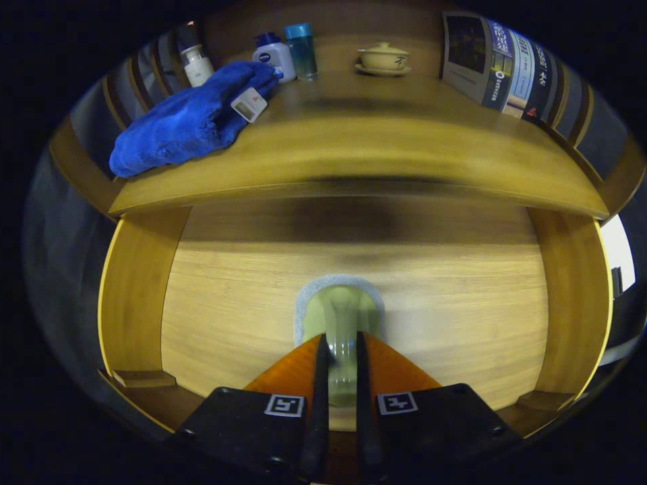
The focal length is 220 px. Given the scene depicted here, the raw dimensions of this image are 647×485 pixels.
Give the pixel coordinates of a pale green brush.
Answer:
(339, 316)

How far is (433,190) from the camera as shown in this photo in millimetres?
120

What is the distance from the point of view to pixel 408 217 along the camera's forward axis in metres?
0.250

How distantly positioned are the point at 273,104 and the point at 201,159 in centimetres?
12.2

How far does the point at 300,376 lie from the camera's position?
86 mm

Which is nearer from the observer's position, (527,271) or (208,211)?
(527,271)

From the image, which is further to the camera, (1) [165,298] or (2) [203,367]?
(1) [165,298]

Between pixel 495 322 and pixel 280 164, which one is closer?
pixel 280 164

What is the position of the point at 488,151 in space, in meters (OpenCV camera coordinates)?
(0.130, -0.088, 0.127)

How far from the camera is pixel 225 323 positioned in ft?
0.737

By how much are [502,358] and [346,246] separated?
24.2 centimetres

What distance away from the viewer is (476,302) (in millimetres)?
189

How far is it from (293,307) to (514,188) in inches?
9.32

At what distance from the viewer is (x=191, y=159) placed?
17.6 centimetres

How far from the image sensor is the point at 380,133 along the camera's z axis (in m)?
0.148

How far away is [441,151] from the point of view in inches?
5.12

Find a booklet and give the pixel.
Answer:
[499,65]

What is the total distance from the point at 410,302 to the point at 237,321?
192 millimetres

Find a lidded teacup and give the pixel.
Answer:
(383,58)

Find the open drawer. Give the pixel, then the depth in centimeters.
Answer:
(228,302), 23.6 centimeters

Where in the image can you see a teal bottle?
[300, 50]

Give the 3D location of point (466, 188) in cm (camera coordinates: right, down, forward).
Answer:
(8.7, -4.0, 11.3)

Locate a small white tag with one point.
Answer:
(248, 104)
